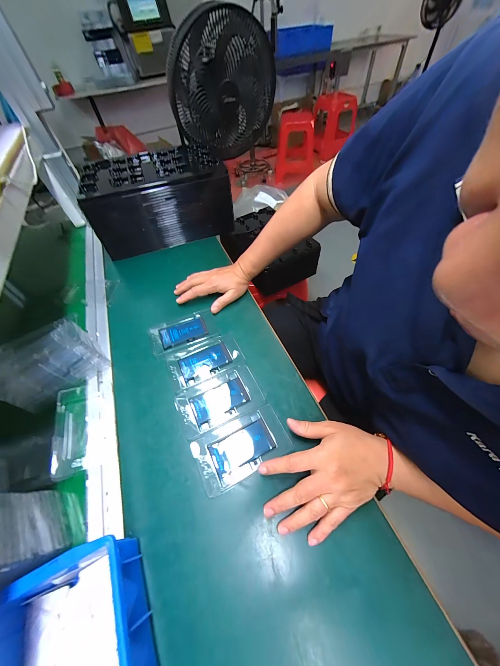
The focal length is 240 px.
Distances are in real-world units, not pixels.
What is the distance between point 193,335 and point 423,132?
39.3cm

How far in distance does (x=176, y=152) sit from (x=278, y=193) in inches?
21.00

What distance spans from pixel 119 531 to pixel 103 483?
6.4 centimetres

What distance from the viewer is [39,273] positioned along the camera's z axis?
76.2 cm

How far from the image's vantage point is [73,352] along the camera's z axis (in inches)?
14.76

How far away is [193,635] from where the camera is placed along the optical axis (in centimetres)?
24.1

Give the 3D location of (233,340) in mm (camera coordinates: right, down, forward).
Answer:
(-31, 13, 438)

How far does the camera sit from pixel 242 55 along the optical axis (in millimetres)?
704

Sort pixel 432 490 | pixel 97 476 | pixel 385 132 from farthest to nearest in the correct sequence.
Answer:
pixel 97 476, pixel 432 490, pixel 385 132

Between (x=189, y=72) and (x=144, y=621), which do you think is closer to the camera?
(x=144, y=621)

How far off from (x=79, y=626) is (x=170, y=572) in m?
0.087

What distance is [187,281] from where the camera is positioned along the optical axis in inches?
19.77

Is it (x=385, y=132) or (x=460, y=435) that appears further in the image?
(x=385, y=132)

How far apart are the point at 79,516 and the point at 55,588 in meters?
0.066

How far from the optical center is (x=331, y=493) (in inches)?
10.78

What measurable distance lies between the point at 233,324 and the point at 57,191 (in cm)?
62.6

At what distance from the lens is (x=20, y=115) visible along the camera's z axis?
20.65 inches

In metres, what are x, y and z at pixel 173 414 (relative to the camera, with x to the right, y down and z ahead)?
(-0.115, 0.124, 0.358)

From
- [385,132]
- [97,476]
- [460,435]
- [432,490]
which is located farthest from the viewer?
[97,476]

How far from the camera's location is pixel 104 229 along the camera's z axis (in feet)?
1.783

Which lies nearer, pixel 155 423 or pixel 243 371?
pixel 155 423

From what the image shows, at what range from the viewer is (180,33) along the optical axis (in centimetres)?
60.4

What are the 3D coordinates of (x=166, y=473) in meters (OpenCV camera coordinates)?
(-0.113, 0.190, 0.318)
